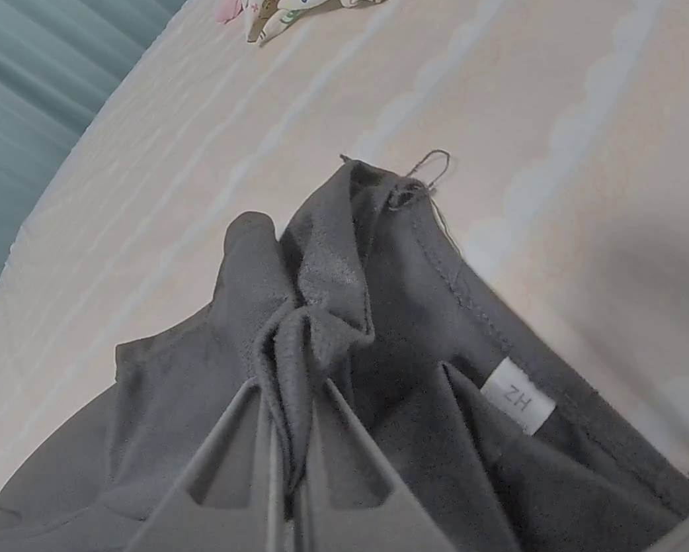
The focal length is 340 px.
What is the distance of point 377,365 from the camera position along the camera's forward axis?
0.120 m

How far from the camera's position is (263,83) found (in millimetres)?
245

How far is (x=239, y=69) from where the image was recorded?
284 millimetres

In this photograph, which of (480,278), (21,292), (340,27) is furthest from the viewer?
(21,292)

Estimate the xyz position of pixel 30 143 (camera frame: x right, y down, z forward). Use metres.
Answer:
(-1.404, -0.533, 1.054)

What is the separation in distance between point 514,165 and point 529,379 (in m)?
0.074

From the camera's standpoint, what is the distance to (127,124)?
49.1 cm

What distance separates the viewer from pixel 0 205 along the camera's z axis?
115.7 centimetres

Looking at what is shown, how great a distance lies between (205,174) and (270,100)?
0.252ft

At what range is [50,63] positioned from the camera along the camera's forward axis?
889 millimetres

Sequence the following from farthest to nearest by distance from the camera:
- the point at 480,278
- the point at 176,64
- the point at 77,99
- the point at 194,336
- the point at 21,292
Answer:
the point at 77,99, the point at 21,292, the point at 176,64, the point at 194,336, the point at 480,278

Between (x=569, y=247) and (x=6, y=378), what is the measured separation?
0.701m

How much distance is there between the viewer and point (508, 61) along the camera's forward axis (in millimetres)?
132

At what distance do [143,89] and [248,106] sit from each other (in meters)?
0.503

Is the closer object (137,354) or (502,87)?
(502,87)

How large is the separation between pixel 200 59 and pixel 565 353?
1.672 feet

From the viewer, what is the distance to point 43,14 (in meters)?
0.746

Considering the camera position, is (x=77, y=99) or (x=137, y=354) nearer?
(x=137, y=354)

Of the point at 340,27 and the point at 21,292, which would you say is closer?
the point at 340,27

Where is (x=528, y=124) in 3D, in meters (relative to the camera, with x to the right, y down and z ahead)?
(0.075, -0.055, 0.121)

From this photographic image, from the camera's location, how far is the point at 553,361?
0.317 feet

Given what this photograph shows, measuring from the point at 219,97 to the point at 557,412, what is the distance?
1.110 feet

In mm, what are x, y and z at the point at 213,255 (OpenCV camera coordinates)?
(-79, -11, 200)
